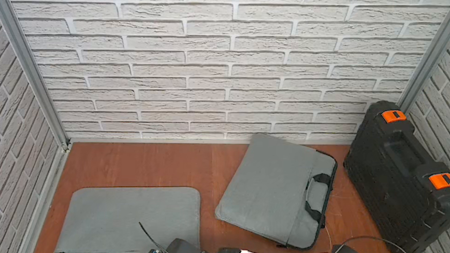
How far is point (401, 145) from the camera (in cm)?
89.6
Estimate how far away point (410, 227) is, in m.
0.847
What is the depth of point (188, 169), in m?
1.151
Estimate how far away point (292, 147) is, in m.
1.200
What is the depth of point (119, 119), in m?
1.202
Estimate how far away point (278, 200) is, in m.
1.026
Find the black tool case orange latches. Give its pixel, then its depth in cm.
(408, 196), 84.2 cm
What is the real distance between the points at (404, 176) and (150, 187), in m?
0.736
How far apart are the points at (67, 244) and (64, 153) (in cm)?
43.8
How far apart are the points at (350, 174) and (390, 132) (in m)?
0.246
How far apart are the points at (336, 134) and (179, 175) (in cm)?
61.1
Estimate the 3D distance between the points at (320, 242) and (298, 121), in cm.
44.8
